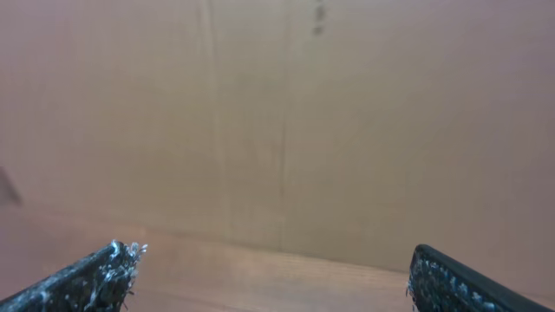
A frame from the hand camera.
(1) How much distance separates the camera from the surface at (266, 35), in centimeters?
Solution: 46.3 cm.
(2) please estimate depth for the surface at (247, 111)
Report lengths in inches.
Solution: 21.3 in.
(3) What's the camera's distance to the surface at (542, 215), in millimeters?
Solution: 513 mm.
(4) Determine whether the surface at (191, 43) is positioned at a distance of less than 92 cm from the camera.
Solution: Yes.
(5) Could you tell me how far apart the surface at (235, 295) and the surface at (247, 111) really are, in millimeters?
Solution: 399 mm.
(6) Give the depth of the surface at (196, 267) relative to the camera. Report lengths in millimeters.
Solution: 676 mm.
